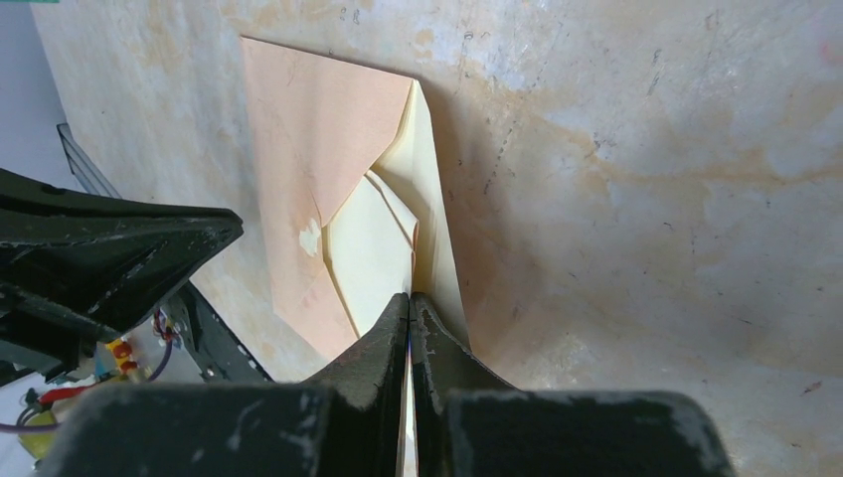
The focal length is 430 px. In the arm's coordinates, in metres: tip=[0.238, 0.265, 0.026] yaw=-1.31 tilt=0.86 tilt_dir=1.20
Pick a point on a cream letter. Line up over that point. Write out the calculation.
Cream letter: at (370, 248)
Where the gripper would land: (436, 286)
Offset right in the image ≈ -0.030 m
Offset up in the image ≈ 0.007 m
Image right, in the arm's axes = (cos(yaw), sin(yaw)) = (cos(-1.31), sin(-1.31)) = (0.258, -0.966)
Image up, in the arm's axes = (-sin(yaw), cos(yaw)) = (0.966, 0.258)
Move = offset right * image right + offset up * image up = -0.030 * (0.258, -0.966) + 0.007 * (0.966, 0.258) = (-0.001, 0.031) m
Goal = tip + move = (0.238, 0.265) + (-0.001, 0.031) = (0.237, 0.296) m
Distance to move = sqrt((-0.001)^2 + 0.031^2) = 0.031 m
Already lined up (within 0.02 m)? 0.031 >= 0.02, so no
